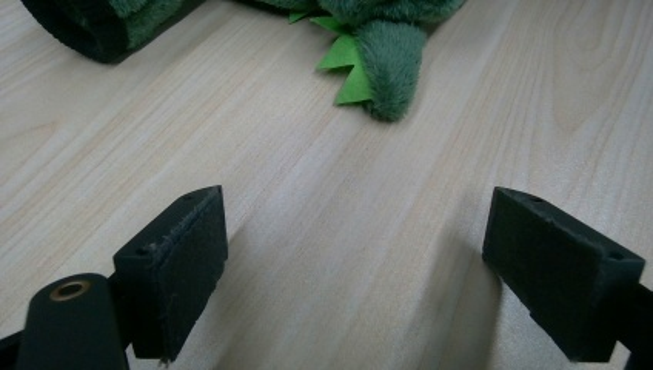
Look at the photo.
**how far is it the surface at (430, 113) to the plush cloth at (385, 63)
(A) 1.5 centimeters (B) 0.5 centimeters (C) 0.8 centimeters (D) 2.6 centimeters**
(D)

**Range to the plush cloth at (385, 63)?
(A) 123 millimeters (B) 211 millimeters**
(A)

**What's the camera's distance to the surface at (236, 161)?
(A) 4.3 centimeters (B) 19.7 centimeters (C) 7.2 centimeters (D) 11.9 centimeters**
(D)

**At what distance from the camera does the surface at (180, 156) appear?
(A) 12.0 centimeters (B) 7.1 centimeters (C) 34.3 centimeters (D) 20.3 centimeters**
(A)

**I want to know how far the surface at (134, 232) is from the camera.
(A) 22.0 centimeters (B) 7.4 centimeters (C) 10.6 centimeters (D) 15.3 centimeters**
(C)

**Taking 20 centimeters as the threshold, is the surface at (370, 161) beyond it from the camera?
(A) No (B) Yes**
(A)

